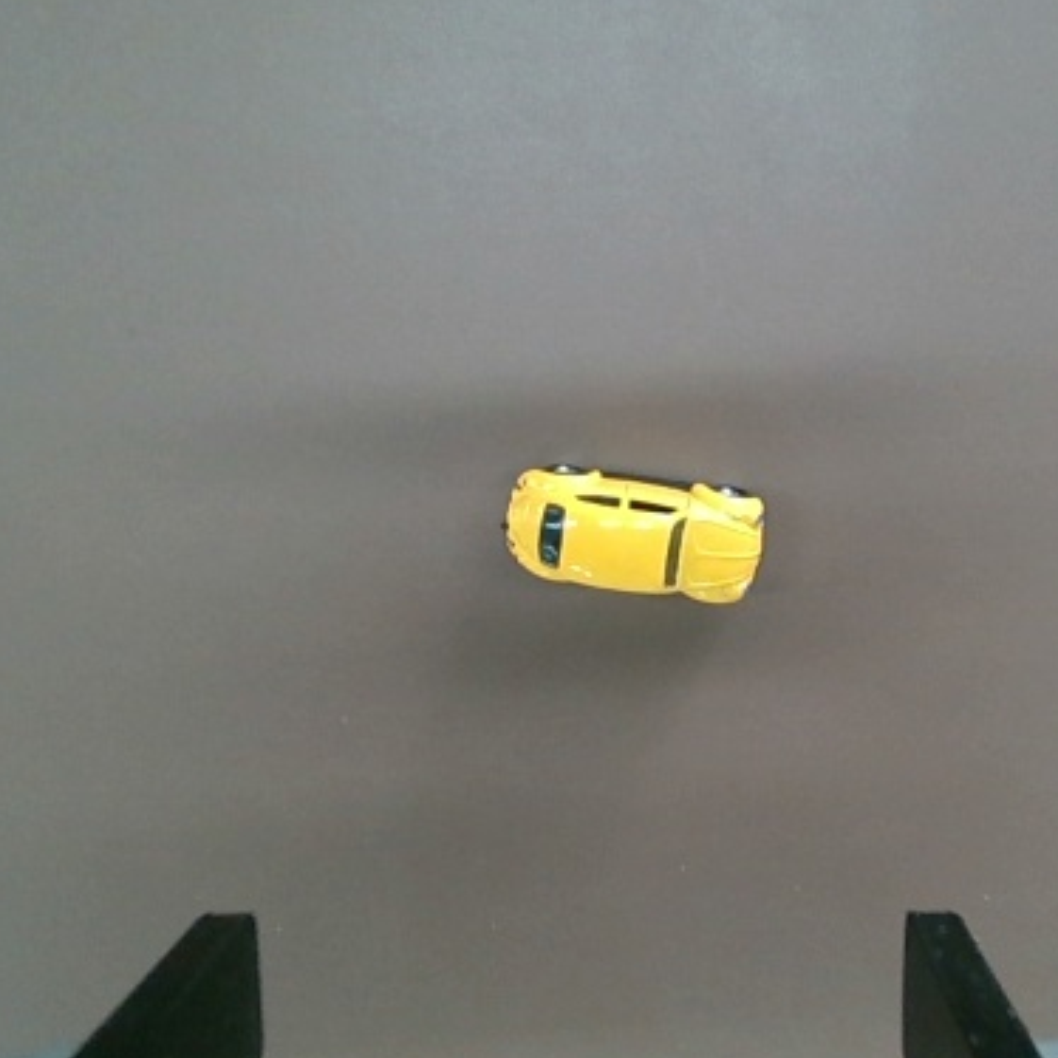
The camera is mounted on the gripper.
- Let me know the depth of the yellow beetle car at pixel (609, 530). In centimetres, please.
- about 43.3 cm
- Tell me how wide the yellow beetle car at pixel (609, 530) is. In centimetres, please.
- about 4.7 cm
